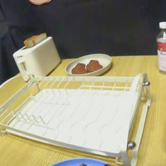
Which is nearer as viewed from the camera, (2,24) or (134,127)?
(134,127)

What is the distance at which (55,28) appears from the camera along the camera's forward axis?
2.991ft

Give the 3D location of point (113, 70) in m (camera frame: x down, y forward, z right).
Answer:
(-0.053, 0.635, 0.111)

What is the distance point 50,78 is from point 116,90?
0.210 metres

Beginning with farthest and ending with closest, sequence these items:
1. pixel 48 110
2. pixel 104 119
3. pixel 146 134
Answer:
pixel 48 110, pixel 104 119, pixel 146 134

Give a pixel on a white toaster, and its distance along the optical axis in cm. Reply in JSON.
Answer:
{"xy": [36, 57], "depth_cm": 67.6}

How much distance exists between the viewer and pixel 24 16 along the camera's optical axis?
0.959 metres

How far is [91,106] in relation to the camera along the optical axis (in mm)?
455

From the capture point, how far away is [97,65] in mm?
676

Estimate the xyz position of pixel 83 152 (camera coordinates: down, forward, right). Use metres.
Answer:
(0.164, 0.329, -0.002)

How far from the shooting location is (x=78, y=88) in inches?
21.90

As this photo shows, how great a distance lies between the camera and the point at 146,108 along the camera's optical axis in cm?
39.2

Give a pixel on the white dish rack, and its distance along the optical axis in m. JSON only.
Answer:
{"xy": [72, 112], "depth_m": 0.453}

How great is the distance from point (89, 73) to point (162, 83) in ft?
0.810

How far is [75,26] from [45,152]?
0.709 m

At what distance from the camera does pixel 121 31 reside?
74.1cm

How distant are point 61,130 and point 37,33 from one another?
0.789 m

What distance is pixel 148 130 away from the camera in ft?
1.123

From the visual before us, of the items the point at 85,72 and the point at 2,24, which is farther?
the point at 2,24
